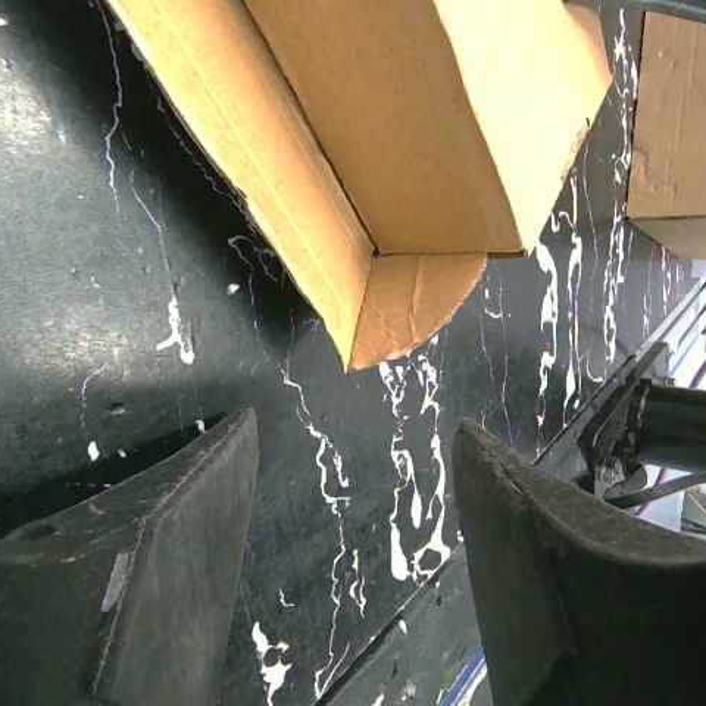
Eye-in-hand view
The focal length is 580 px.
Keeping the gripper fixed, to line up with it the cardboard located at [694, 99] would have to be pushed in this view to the left.
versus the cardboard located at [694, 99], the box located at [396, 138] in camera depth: closer
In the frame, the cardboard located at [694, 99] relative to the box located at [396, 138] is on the right.
